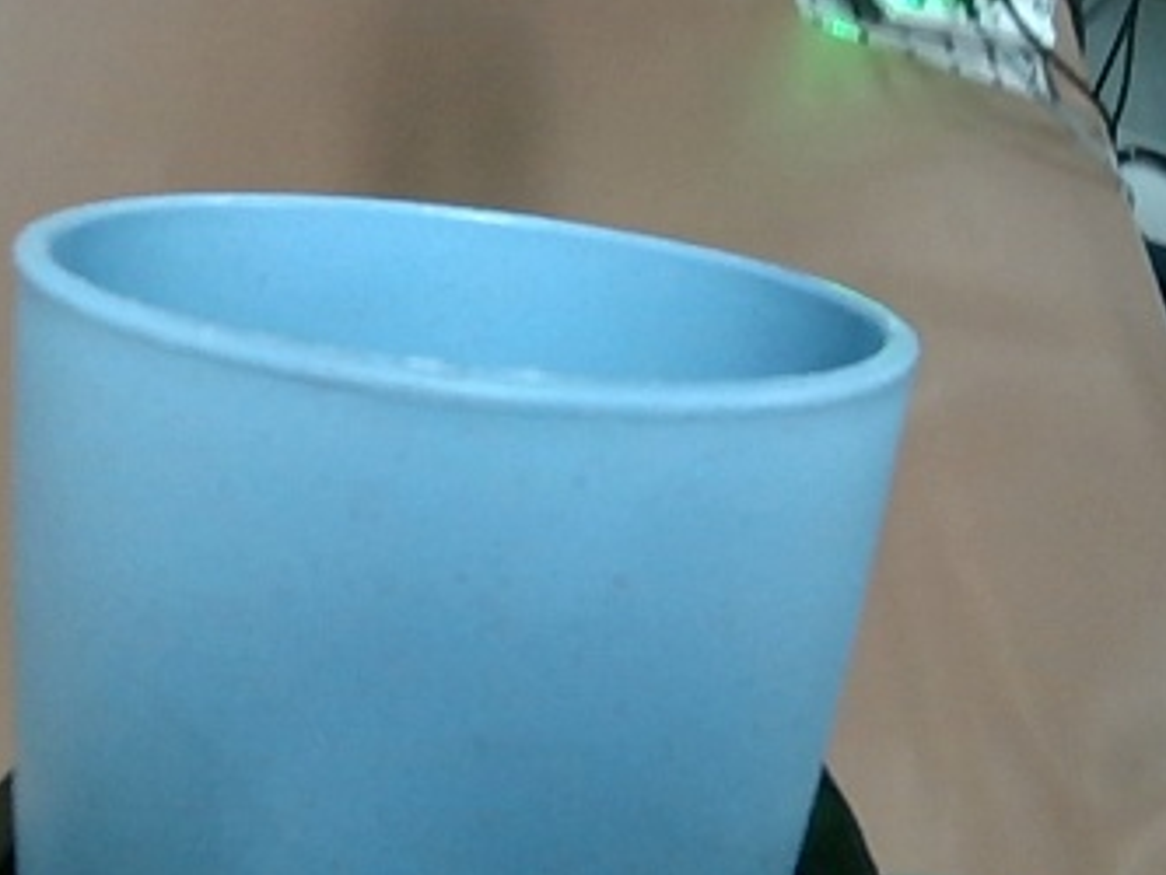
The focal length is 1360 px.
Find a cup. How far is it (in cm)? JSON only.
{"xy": [449, 526], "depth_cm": 8.8}
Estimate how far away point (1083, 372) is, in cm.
85.1
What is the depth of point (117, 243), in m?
0.12
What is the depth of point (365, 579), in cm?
8.9
